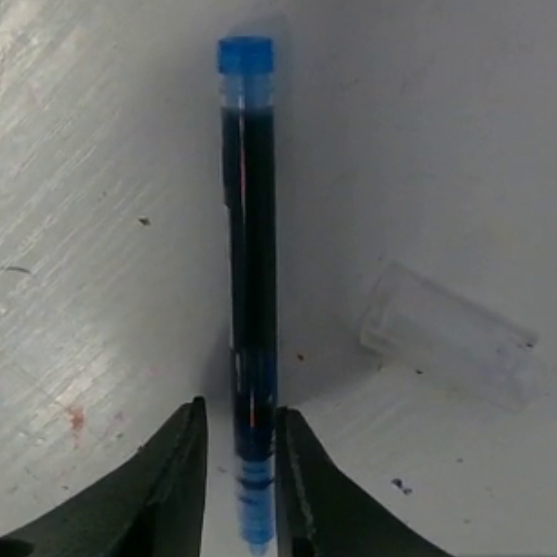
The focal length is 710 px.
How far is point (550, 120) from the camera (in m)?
0.131
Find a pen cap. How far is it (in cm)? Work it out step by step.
Position in the image: (420, 323)
Edges: (436, 375), (472, 304)
Span in pixels = sqrt((472 - 436)^2 + (375 - 304)^2) = 80 px
Physical span ≈ 1.8 cm
Depth = focal length * physical span / span in pixels = 710 * 1.8 / 80 = 16.0 cm
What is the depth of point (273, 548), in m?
0.178
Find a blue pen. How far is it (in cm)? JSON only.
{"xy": [245, 64], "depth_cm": 11.8}
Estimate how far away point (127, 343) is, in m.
0.147
